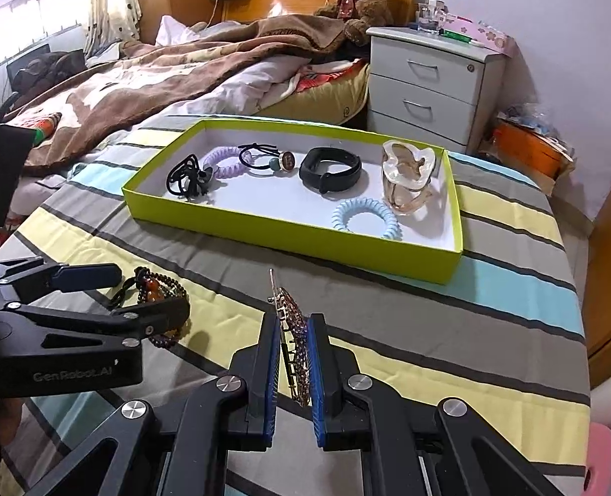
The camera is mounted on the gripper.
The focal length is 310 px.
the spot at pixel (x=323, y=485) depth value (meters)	0.119
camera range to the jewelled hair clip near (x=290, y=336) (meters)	0.120
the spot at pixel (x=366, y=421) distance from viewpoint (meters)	0.069
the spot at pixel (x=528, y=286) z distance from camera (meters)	0.198
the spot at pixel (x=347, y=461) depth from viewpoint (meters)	0.128
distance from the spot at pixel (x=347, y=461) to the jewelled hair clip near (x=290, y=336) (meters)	0.079
